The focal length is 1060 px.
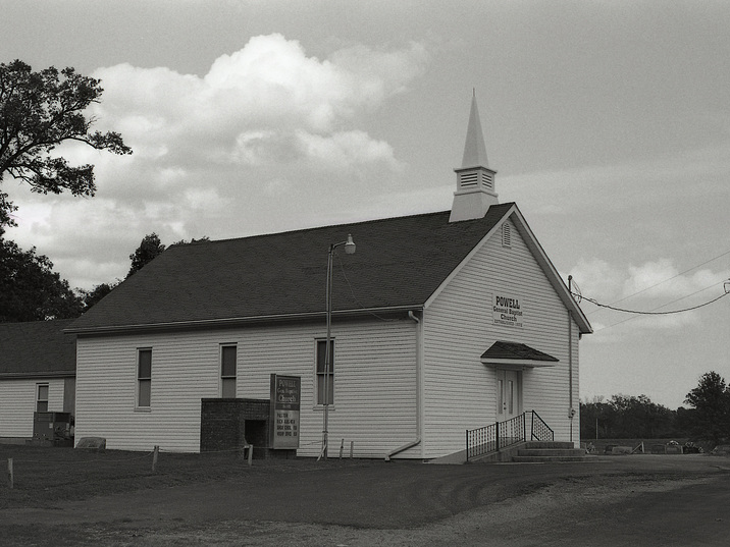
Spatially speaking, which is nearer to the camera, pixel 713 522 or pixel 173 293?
pixel 713 522

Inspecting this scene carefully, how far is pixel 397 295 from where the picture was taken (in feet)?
101

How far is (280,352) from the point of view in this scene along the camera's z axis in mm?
32986

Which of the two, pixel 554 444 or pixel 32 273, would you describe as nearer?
pixel 554 444

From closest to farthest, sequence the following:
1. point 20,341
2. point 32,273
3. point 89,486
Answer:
1. point 89,486
2. point 20,341
3. point 32,273

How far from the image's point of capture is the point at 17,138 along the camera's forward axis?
48816 millimetres

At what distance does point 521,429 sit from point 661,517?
55.1 feet

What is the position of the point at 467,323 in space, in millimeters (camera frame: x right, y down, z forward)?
(3101, 1512, 32237)

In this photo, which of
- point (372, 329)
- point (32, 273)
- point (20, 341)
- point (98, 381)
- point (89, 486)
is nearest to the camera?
point (89, 486)

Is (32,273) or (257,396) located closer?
(257,396)

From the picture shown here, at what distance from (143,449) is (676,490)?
64.8ft

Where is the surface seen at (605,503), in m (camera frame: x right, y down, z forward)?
(4.40, 4.22, 19.53)

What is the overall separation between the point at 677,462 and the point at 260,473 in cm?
1430

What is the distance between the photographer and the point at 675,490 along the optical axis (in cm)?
2185

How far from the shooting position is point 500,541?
15.0 metres

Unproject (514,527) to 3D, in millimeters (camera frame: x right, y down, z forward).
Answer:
(2311, 3928, 16482)

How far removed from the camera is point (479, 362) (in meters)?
32.6

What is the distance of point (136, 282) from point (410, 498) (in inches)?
930

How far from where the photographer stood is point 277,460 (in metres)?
28.5

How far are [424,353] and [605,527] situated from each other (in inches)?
543

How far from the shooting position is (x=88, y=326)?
123 feet

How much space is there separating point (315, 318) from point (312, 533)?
16.8m

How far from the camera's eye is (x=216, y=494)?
20.2 m
